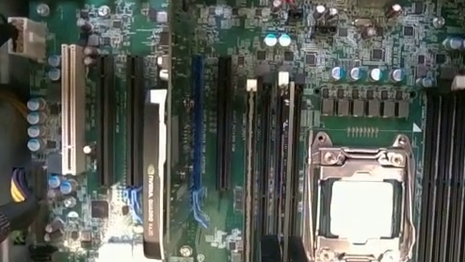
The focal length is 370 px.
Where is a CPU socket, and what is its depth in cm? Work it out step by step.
Location: (360, 188)
Opposite edges: (307, 202), (412, 205)
Size in the image = sqrt((412 - 307)^2 + (205 - 202)^2) = 105 px
Physical size ≈ 7.4 cm
Distance from the camera = focal length * physical size / size in the image = 370 * 7.4 / 105 = 26.1 cm
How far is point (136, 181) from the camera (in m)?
0.25
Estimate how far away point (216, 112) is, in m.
0.26
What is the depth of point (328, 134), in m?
0.26
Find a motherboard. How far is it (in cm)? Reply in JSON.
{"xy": [204, 124], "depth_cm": 25.7}
